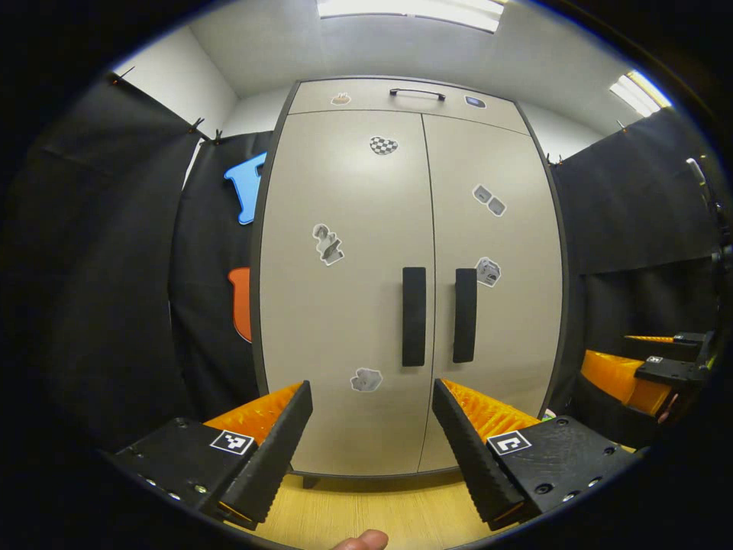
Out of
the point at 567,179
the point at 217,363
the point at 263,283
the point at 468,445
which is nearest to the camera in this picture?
the point at 468,445

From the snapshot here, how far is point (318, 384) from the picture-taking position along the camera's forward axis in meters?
0.310

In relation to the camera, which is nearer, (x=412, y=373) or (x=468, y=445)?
(x=468, y=445)

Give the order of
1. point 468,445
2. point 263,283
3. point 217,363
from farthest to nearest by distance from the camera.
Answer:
1. point 217,363
2. point 263,283
3. point 468,445

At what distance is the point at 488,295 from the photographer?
12.48 inches

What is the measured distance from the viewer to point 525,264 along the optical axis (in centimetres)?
32.2

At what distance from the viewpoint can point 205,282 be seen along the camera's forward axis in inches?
26.88

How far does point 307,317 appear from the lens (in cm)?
31.3

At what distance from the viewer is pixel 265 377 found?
307 millimetres

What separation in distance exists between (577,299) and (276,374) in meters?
1.212

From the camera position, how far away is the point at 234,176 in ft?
2.451

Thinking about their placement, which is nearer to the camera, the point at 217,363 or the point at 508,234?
the point at 508,234

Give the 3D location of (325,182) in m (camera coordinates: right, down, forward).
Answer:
(-0.059, -0.149, 0.321)

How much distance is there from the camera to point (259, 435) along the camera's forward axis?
75 millimetres

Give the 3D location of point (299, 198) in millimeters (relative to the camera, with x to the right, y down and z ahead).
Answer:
(-94, -122, 318)

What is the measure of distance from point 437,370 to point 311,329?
0.189 m

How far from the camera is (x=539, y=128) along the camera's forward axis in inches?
35.26

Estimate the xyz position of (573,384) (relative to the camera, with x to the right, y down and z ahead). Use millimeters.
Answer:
(1075, 655, 806)

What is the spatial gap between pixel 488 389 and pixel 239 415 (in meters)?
0.359

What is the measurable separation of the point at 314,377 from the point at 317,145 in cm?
39.0

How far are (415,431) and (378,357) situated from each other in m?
0.169

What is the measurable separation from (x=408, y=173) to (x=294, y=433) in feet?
1.187

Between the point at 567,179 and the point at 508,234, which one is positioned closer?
the point at 508,234
